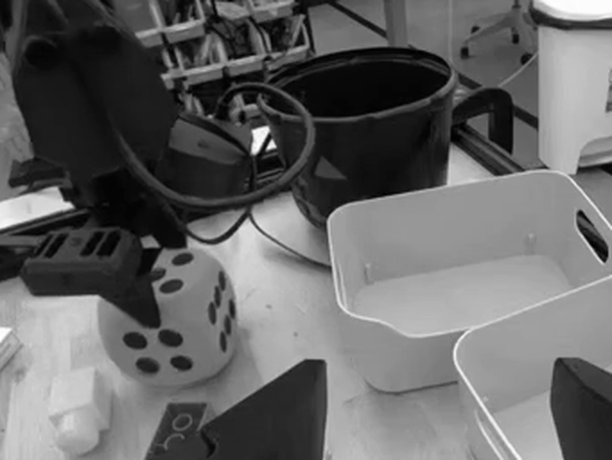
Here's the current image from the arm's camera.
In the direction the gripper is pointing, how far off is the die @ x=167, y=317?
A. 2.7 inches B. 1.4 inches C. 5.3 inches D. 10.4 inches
D
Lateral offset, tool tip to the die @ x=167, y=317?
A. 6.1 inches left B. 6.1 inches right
A
